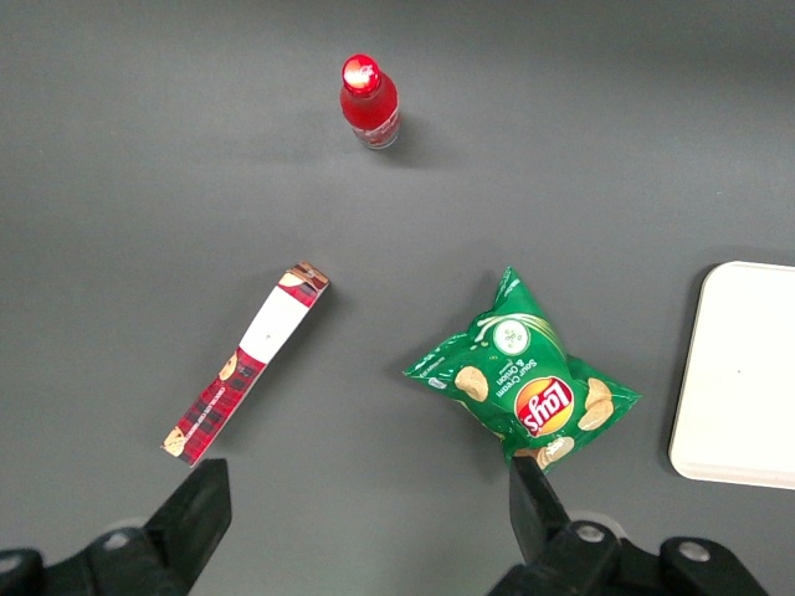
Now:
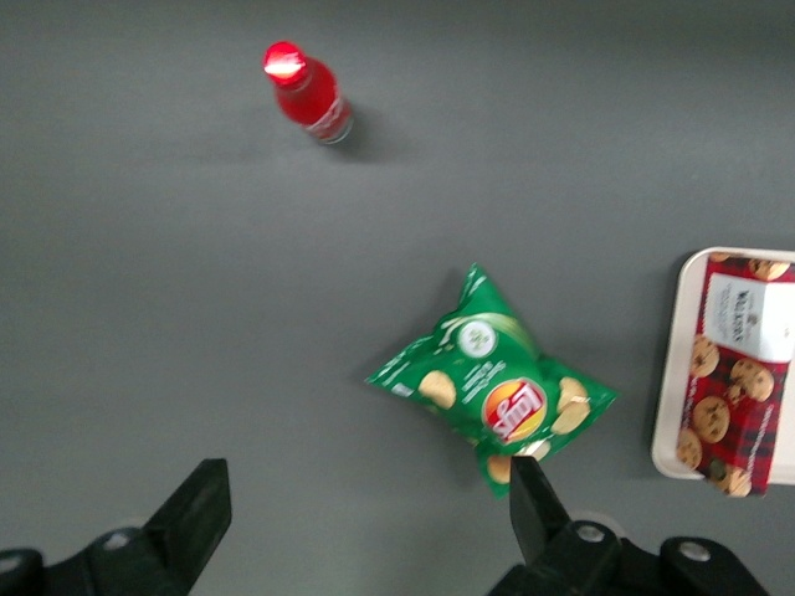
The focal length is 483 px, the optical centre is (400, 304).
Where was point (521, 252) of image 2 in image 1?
[553, 258]
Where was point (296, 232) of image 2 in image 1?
[342, 231]
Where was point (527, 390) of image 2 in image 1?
[556, 387]
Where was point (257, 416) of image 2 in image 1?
[296, 404]
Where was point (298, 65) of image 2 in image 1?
[372, 76]
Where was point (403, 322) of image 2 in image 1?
[439, 319]
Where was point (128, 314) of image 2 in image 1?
[179, 302]
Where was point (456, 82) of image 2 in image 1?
[500, 96]
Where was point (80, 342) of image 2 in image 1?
[131, 326]
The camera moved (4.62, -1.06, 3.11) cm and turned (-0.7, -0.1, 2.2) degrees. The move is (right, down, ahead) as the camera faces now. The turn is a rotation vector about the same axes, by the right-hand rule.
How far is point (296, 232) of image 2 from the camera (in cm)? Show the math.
In image 1: (342, 231)
Lens distortion: small
With the camera's turn undone = (342, 231) rotated by (0.7, 0.1, -2.2) degrees = (340, 227)
Shift in x = 340 - 296 = 44 px
Pixels from centre = 340 - 400 = -60 px
Depth = (focal length × move right - pixels from centre × move ahead) / shift = (483 × 4.62 - (-60) × 3.11) / 44 = (2231.46 - (-186.6)) / 44 = 2418.06 / 44 = 55.0 cm
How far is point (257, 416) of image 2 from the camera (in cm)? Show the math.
In image 1: (296, 404)
Lens distortion: small
With the camera's turn undone = (296, 404) rotated by (0.7, 0.1, -2.2) degrees = (301, 402)
Shift in x = 301 - 257 = 44 px
Pixels from centre = 301 - 400 = -99 px
Depth = (focal length × move right - pixels from centre × move ahead) / shift = (483 × 4.62 - (-99) × 3.11) / 44 = (2231.46 - (-307.89)) / 44 = 2539.35 / 44 = 57.7 cm
